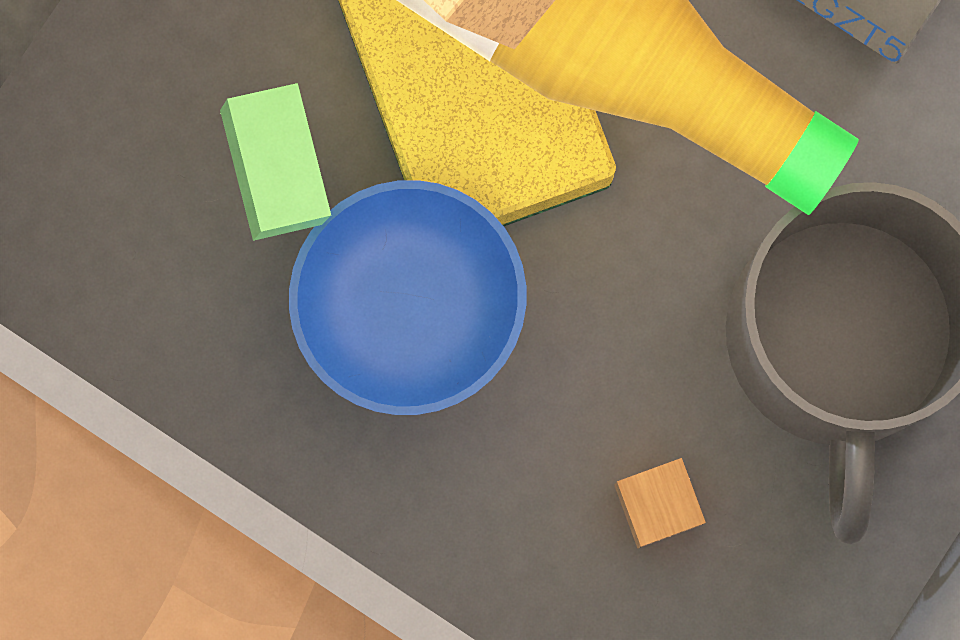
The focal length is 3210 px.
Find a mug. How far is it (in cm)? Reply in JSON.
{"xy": [851, 329], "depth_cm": 115.1}
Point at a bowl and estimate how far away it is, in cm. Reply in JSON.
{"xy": [407, 297], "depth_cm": 112.0}
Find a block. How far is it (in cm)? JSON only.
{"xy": [659, 503], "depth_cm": 112.4}
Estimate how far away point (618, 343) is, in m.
1.15
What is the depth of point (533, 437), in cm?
115.1
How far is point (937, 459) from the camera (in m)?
1.15
